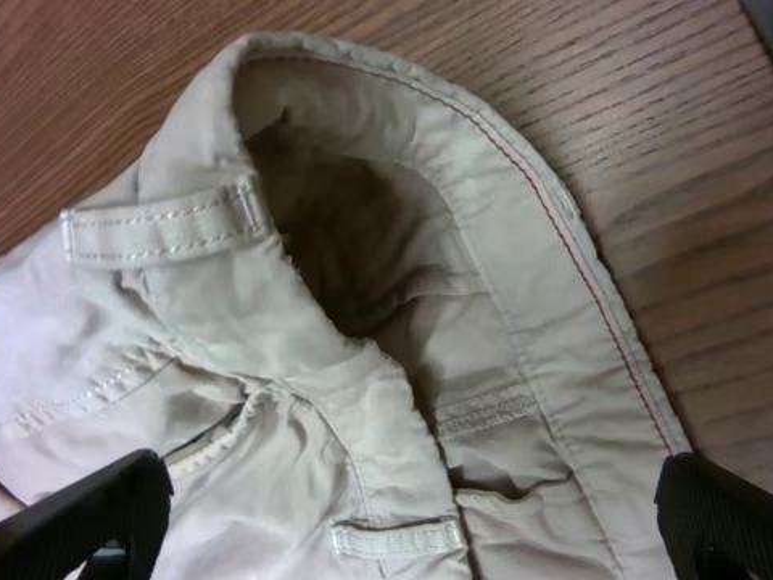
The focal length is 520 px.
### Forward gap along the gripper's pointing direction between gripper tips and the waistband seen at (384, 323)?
3.6 in or so.

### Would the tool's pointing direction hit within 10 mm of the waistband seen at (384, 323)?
No.

